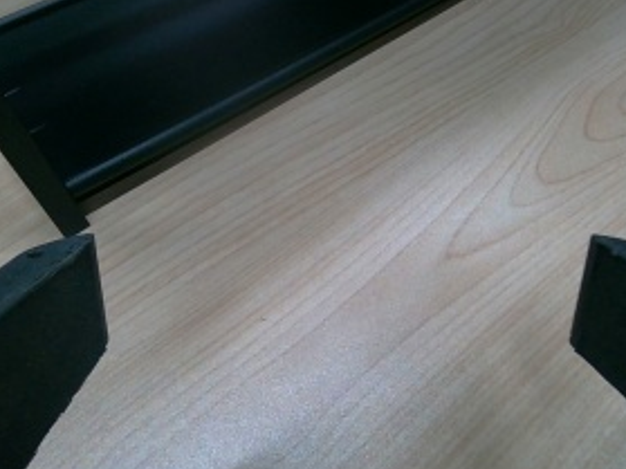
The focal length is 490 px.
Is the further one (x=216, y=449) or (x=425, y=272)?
(x=425, y=272)

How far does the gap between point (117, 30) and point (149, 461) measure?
0.899ft

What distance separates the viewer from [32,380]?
0.070m

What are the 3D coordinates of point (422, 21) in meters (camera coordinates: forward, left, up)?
(0.289, -0.065, 0.126)

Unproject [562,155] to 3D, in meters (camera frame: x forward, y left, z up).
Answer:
(0.193, -0.096, 0.031)

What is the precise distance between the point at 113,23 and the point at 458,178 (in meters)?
0.254

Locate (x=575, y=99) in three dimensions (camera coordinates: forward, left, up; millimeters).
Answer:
(218, -115, 59)

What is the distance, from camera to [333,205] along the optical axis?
185 millimetres

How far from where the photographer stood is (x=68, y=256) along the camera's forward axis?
7.9 cm

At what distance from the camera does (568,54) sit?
246mm

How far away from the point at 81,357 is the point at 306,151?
145mm

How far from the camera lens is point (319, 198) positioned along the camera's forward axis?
189mm

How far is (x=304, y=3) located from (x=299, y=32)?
0.041 m

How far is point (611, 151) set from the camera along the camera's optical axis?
19.2cm

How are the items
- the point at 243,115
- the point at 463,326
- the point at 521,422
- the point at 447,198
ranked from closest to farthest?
the point at 521,422, the point at 463,326, the point at 447,198, the point at 243,115

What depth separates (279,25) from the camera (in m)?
0.281

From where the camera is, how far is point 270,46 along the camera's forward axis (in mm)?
264

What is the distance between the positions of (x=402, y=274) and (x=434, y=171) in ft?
0.177

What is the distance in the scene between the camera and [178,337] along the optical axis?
0.150 m

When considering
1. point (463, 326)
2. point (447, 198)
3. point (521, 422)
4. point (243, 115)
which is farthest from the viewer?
point (243, 115)

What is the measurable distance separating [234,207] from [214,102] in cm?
6.7

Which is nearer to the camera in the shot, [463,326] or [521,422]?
[521,422]

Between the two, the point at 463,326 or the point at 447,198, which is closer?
the point at 463,326
